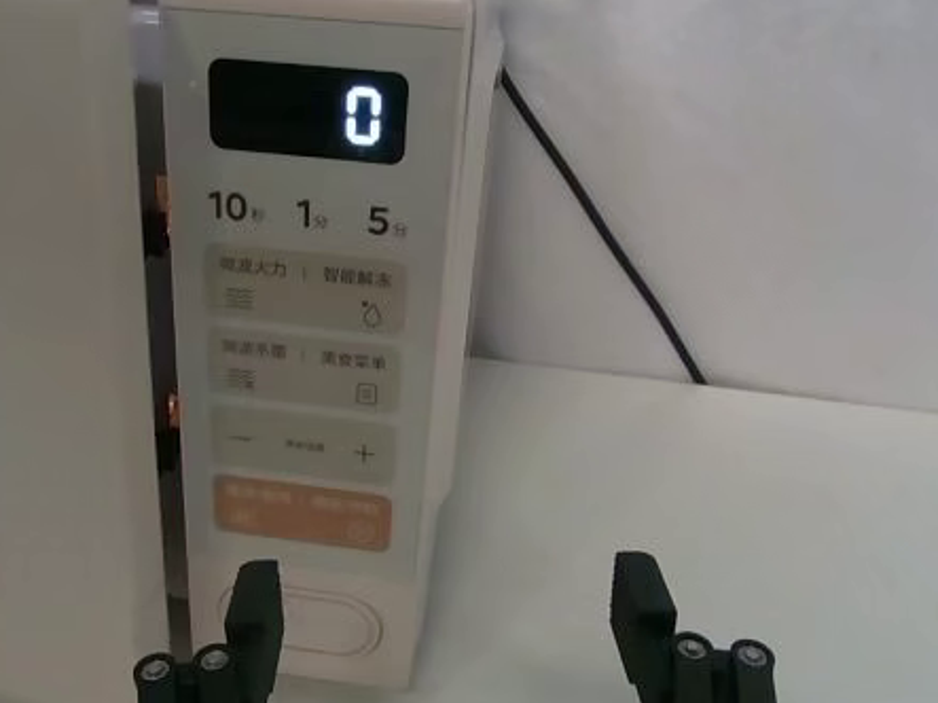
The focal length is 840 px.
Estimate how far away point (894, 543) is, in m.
0.430
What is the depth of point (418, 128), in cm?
22.1
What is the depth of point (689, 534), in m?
0.426
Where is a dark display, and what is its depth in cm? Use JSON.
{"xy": [269, 109], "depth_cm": 22.4}
